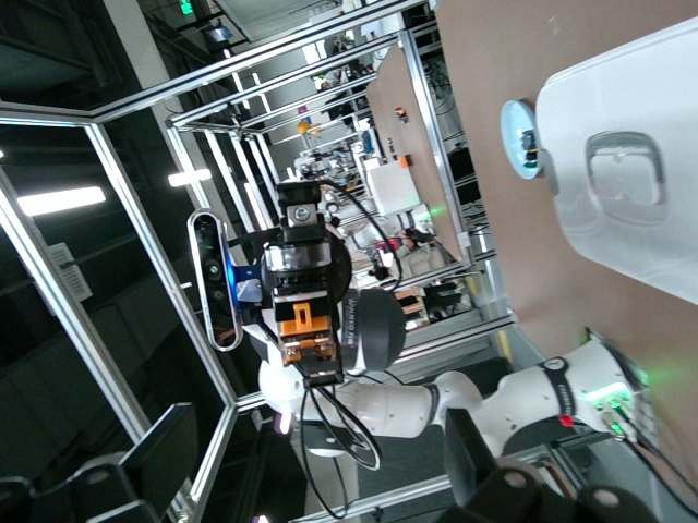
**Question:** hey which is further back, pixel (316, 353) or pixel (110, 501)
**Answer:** pixel (316, 353)

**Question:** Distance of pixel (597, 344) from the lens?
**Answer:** 35.7 inches

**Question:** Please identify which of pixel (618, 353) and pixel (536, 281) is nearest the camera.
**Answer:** pixel (618, 353)

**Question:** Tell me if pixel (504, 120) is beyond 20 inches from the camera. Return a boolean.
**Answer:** true

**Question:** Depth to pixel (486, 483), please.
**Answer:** 4.1 inches

